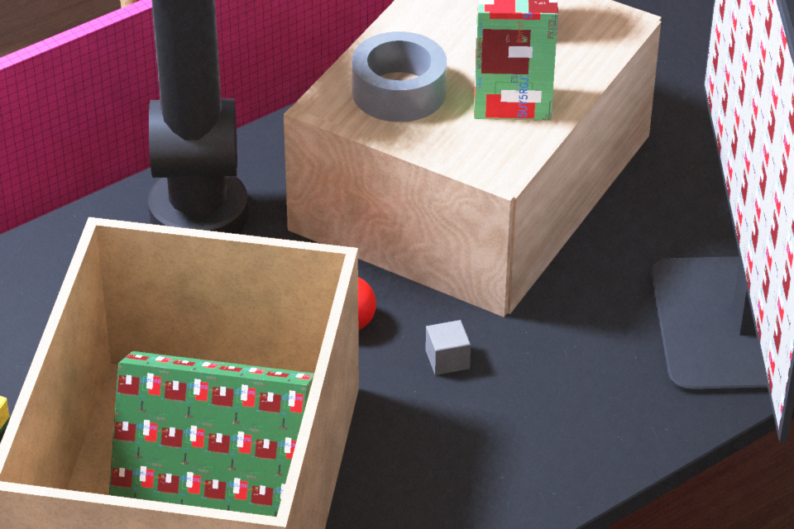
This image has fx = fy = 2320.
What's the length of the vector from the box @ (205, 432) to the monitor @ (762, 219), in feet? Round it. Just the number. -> 2
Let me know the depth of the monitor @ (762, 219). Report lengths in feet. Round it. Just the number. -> 8
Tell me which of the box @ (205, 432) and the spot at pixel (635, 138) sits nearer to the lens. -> box @ (205, 432)
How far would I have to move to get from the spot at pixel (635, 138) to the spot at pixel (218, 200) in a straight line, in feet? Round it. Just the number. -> 2
